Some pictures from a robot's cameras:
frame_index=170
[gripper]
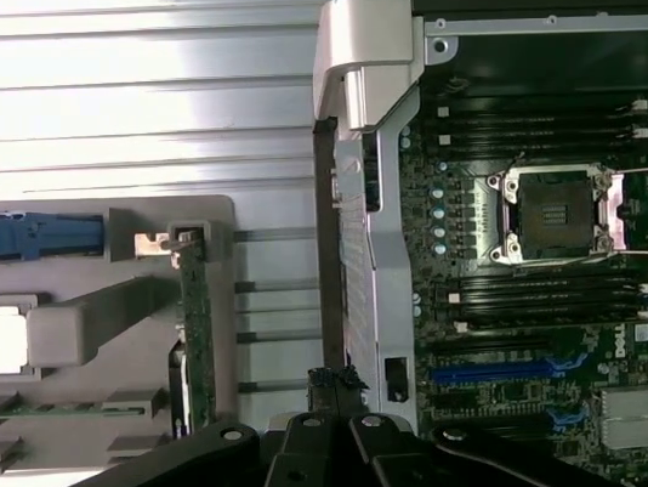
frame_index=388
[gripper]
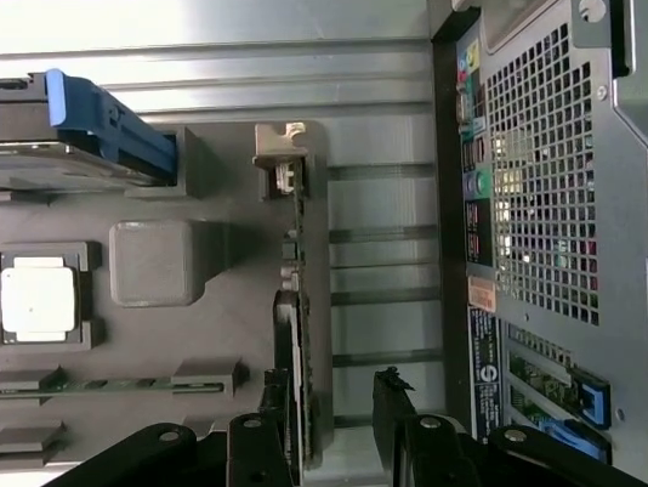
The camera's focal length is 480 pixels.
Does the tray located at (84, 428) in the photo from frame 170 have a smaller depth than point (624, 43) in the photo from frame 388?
Nope
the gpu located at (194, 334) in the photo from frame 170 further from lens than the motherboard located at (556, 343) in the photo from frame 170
Nope
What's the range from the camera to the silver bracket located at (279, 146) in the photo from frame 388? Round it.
18 cm
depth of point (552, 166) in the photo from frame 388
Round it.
19 cm
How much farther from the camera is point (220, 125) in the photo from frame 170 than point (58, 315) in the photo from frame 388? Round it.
9 cm
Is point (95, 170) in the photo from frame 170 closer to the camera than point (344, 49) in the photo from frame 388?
Nope
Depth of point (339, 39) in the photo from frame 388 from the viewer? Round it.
30 cm
